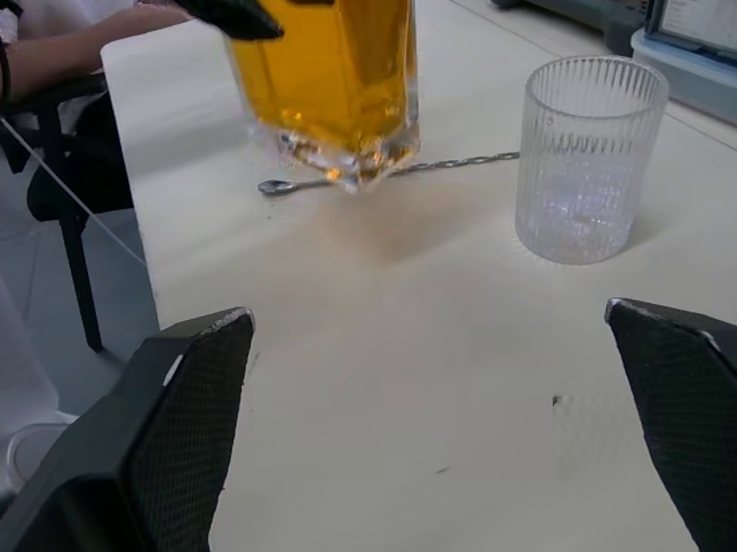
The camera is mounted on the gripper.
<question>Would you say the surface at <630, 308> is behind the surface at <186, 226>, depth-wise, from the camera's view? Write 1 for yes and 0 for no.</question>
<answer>0</answer>
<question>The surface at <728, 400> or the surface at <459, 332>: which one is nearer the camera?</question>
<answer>surface at <728, 400></answer>
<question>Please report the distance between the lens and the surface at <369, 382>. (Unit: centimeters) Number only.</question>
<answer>25.2</answer>
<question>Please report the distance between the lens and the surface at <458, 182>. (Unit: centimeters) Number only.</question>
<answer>35.9</answer>
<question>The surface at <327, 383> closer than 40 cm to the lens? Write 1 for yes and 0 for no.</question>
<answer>1</answer>
